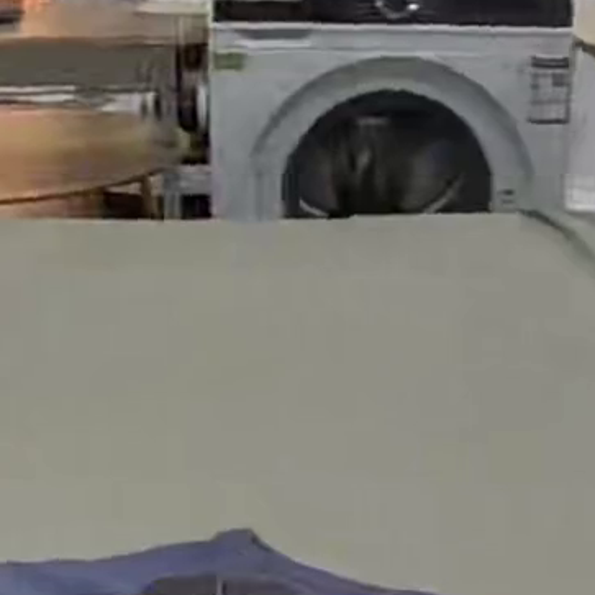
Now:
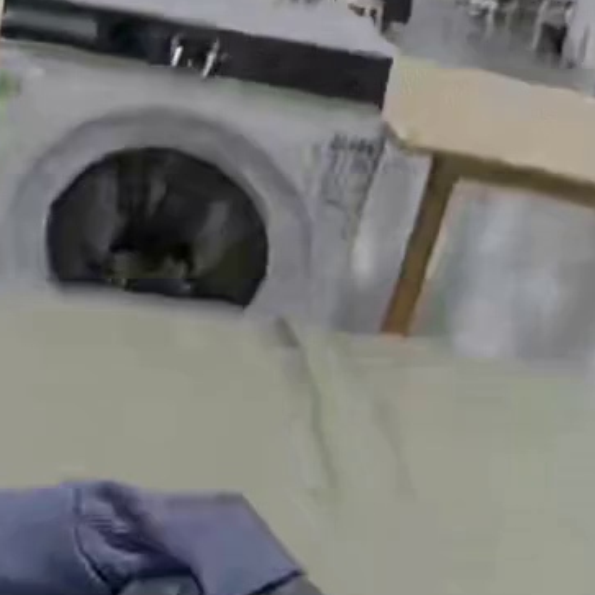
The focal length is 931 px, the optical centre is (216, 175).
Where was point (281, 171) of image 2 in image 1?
[490, 96]
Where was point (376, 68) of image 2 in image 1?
out of view
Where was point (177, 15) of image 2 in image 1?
out of view
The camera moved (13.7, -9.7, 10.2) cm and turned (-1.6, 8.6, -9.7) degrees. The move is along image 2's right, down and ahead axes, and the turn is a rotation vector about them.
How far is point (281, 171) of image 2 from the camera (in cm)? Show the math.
Match in image 1: (490, 96)
Lens distortion: too large to triangulate
Depth by eye ≈ 136.8 cm
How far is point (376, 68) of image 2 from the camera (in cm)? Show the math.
Match in image 1: out of view, so can't triangulate
Depth by eye ≈ 132.9 cm
